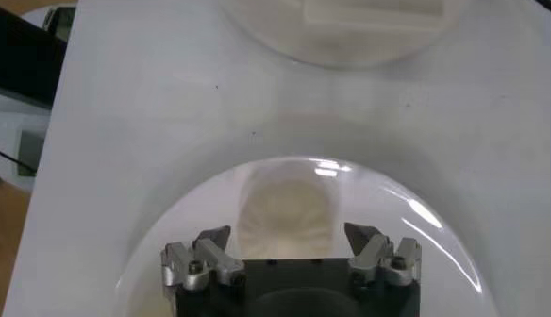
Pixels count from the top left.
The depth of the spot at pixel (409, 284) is 150 millimetres.
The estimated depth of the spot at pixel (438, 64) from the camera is 318 millimetres.
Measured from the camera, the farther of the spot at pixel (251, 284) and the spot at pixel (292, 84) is the spot at pixel (292, 84).
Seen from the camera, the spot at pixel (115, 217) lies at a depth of 291 millimetres.
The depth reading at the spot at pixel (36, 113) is 845 millimetres.
